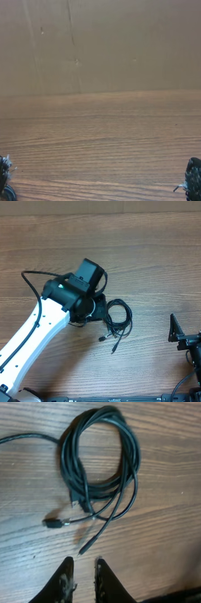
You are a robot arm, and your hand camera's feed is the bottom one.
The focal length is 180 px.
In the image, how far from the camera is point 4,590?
0.836ft

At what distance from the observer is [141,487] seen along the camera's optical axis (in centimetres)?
28.5

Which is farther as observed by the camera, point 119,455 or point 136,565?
point 136,565

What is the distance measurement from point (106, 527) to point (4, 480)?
6.32 inches

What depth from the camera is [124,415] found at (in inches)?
9.43

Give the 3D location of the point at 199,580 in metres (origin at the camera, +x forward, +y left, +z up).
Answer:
(0.422, -0.222, -0.176)

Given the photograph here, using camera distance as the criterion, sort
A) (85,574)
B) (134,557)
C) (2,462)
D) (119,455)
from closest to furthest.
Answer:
(2,462), (119,455), (85,574), (134,557)

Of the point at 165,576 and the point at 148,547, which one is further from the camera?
the point at 165,576

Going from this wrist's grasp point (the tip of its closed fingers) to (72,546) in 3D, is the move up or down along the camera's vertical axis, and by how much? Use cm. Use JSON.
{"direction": "down", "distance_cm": 3.3}

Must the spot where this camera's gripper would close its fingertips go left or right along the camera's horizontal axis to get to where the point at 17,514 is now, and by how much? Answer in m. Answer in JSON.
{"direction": "left", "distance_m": 0.100}

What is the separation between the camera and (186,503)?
0.331 m

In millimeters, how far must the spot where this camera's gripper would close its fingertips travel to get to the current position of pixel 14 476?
166

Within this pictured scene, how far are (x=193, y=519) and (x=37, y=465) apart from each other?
0.969 ft

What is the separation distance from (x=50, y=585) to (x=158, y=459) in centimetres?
26.0

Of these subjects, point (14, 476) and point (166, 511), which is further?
point (166, 511)

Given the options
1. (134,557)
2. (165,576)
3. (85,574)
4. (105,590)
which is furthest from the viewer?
(165,576)

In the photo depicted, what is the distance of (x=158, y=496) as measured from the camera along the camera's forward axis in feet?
0.994

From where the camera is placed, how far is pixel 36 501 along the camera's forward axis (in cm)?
23.2

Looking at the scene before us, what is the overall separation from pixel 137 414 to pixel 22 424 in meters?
0.148

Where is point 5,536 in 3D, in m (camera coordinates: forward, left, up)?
(0.231, 0.126, -0.045)

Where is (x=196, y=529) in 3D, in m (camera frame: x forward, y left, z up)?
(0.363, -0.184, -0.052)

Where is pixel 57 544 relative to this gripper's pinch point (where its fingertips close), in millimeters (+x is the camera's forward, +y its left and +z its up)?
(168, 56, -27)

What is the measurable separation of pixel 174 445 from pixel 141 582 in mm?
253

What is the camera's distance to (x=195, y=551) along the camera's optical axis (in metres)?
0.384

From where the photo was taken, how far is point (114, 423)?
222 mm

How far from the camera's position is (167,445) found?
0.914ft

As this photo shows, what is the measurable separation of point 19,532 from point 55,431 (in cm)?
13.8
